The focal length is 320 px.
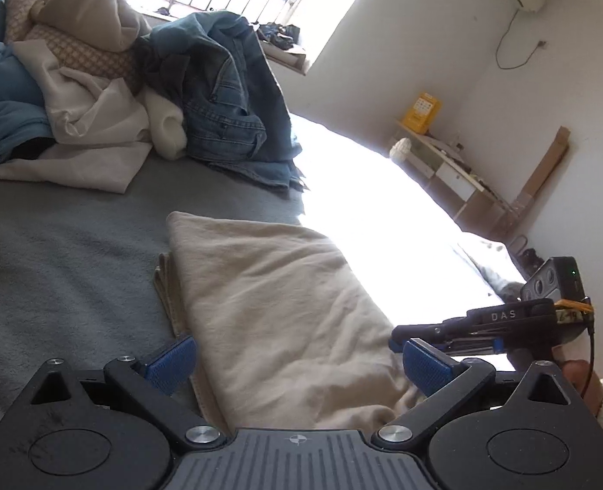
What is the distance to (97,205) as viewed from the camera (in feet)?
0.954

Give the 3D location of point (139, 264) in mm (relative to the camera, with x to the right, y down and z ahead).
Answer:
(-144, 16, 265)

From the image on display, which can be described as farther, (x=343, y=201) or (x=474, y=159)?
(x=474, y=159)

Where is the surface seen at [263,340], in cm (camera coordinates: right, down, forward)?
(-2.8, 6.9, 23.0)

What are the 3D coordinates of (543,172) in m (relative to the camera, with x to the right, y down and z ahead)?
(1.448, -0.458, 1.526)

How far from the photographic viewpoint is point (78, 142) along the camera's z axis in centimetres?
29.4

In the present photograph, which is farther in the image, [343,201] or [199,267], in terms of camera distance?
[343,201]

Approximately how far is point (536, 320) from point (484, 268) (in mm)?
665

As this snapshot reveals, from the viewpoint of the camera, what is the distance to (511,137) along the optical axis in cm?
176.2

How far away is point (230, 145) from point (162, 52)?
0.188 meters

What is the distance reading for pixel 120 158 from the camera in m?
0.335

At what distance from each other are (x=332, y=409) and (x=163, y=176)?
34.1 cm

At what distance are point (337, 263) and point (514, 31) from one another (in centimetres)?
271.0

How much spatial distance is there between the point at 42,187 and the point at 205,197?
8.09 inches

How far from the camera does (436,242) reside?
77.5 cm

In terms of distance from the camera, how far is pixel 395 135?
2.058 metres

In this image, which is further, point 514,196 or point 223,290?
point 514,196

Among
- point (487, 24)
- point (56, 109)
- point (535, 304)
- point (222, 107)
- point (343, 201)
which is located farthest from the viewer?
point (487, 24)

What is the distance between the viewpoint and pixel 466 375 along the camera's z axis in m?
0.082

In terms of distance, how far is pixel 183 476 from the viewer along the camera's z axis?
0.045m

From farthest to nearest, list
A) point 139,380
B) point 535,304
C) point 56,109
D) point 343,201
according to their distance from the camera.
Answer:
1. point 343,201
2. point 56,109
3. point 535,304
4. point 139,380

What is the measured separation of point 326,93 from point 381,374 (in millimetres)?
1831

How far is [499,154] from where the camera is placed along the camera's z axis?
182.2 cm
